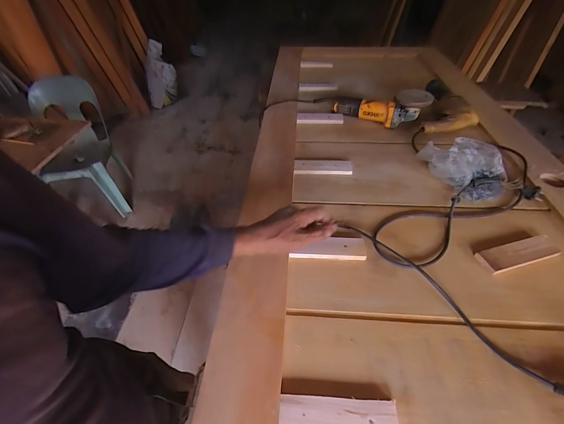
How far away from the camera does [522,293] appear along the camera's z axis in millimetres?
467

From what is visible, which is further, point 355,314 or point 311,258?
point 311,258

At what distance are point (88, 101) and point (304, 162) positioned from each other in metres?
1.544

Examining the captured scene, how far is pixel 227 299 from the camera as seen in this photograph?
0.461 m

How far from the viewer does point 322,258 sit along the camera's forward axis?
1.732ft

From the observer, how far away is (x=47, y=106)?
1546mm

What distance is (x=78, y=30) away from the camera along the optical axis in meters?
2.034

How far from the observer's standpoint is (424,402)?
36.9 centimetres

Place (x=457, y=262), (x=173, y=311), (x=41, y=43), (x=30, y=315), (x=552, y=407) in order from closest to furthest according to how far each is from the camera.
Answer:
1. (x=30, y=315)
2. (x=552, y=407)
3. (x=457, y=262)
4. (x=173, y=311)
5. (x=41, y=43)

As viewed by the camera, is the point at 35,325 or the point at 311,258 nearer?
the point at 35,325

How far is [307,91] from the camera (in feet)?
3.471

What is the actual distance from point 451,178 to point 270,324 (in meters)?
0.516

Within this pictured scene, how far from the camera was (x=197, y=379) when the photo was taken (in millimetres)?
430

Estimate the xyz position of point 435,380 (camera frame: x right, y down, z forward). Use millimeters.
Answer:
(218, 239, 385)

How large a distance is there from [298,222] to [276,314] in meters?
0.157

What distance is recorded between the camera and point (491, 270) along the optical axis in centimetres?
49.8

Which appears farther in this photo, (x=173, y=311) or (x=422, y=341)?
(x=173, y=311)

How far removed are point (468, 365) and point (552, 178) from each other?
55.4 centimetres

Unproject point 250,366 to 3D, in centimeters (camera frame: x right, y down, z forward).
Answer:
(-4.5, 22.5, 39.5)

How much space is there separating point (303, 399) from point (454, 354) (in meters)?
0.235

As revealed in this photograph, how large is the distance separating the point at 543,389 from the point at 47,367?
1.888 ft

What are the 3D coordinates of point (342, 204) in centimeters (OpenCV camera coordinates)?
(14.3, -1.8, 63.8)

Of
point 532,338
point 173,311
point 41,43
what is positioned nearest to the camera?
point 532,338
